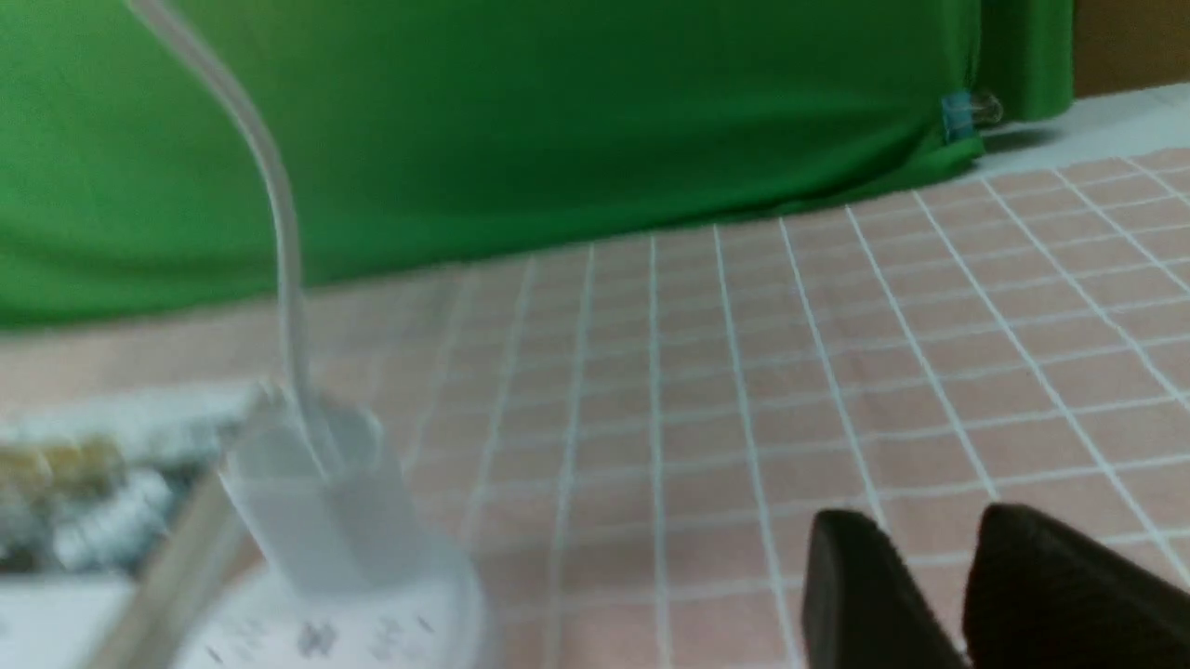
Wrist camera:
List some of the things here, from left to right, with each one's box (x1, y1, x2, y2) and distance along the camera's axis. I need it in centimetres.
1. green cloth: [0, 0, 982, 327]; 66.7 cm
2. white power strip: [0, 576, 136, 669]; 37.9 cm
3. white power adapter: [127, 0, 502, 669]; 35.4 cm

